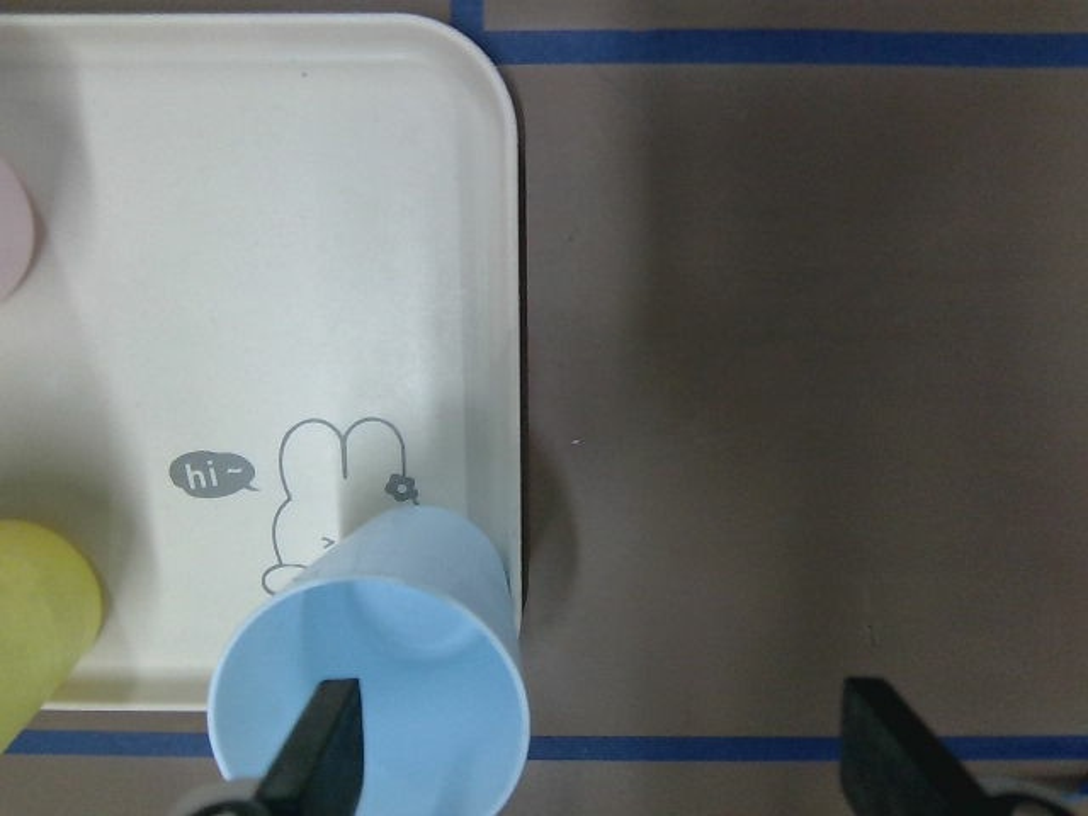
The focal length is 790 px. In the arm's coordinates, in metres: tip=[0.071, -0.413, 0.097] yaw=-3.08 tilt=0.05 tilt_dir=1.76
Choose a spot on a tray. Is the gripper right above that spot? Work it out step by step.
Tray: pixel (259, 327)
Spot straight below the gripper: (584, 527)
Gap right in the picture: about -0.105 m
Gap up in the picture: about 0.071 m
Picture right, in the arm's axes = (cos(yaw), sin(yaw)) = (cos(-3.08), sin(-3.08)) = (-0.998, -0.062)
Picture up, in the arm's axes = (-sin(yaw), cos(yaw)) = (0.062, -0.998)
Move = gap right * picture right + gap up * picture up = -0.105 * (-0.998, -0.062) + 0.071 * (0.062, -0.998) = (0.109, -0.064) m
New position = tip + move = (0.071, -0.413) + (0.109, -0.064) = (0.180, -0.477) m
Length of the move = sqrt(0.109^2 + (-0.064)^2) = 0.126 m
Lined up (within 0.02 m)? 0.126 >= 0.02, so no
